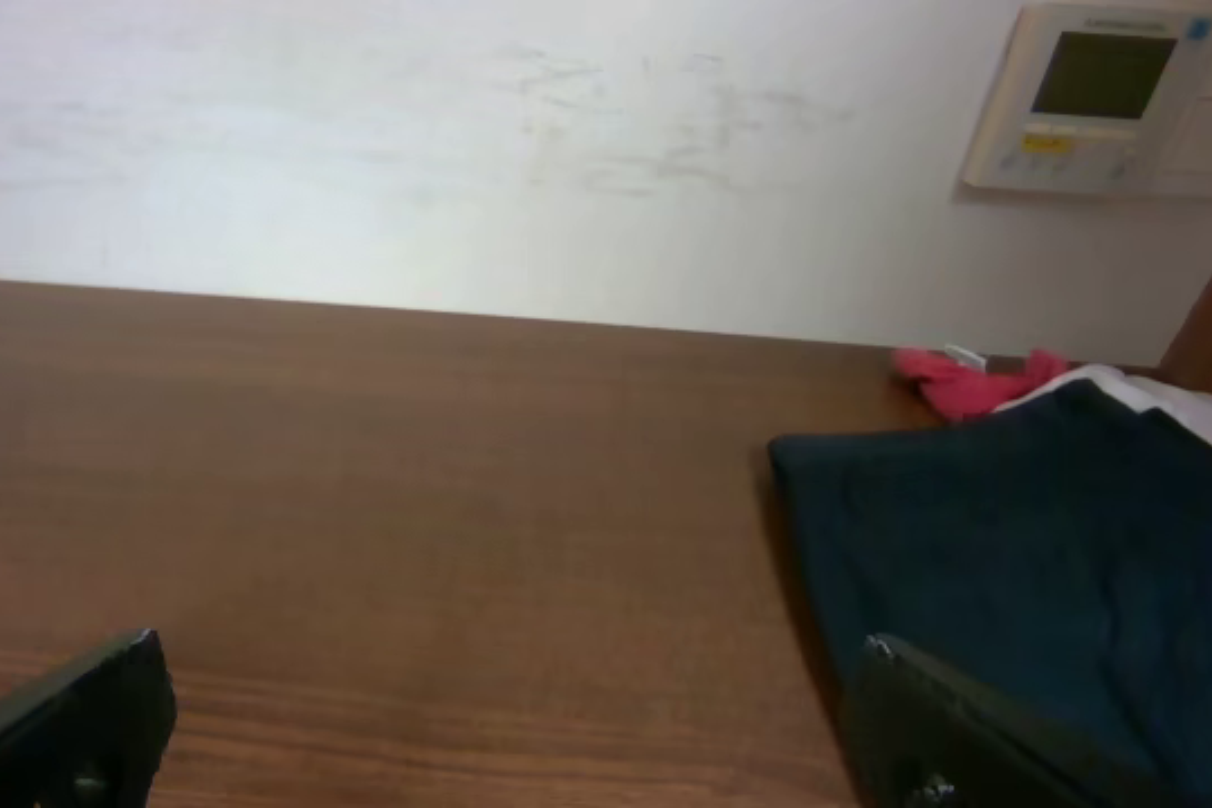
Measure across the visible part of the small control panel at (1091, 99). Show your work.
Actual size ≈ 14.0 cm
Edges: (995, 93), (1186, 105)
Size in pixels = √((1186 − 995)² + (105 − 93)²) = 191 px
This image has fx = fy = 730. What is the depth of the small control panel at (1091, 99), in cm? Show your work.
Distance = focal length × actual size ÷ size in pixels = 730 × 14.0 ÷ 191 = 53.5 cm
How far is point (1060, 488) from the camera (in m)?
0.388
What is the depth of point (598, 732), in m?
0.281
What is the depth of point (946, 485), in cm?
39.7
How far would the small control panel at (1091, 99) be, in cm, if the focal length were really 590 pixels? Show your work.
Distance = focal length × actual size ÷ size in pixels = 590 × 14.0 ÷ 191 = 43.2 cm
